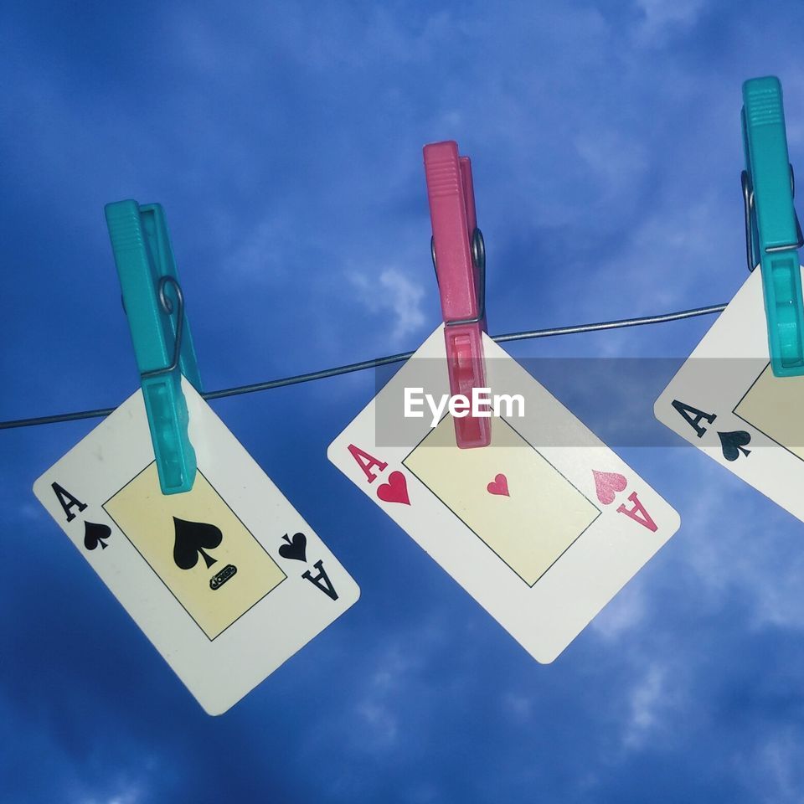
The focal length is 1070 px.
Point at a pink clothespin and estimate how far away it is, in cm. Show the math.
Pixel: (459, 280)
Endpoints: (446, 142), (474, 445)
Span in the image = √((474 - 446)² + (445 - 142)²) = 304 px
Actual span ≈ 7.5 cm
Depth = focal length · actual span / span in the image = 1070 · 7.5 / 304 = 26.4 cm
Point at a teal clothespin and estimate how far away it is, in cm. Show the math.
Pixel: (773, 224)
Endpoints: (758, 79), (791, 374)
Span in the image = √((791 - 758)² + (374 - 79)²) = 297 px
Actual span ≈ 7.3 cm
Depth = focal length · actual span / span in the image = 1070 · 7.3 / 297 = 26.3 cm
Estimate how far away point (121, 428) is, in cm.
30.5
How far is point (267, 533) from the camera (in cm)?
29.2
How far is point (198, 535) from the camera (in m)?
0.295
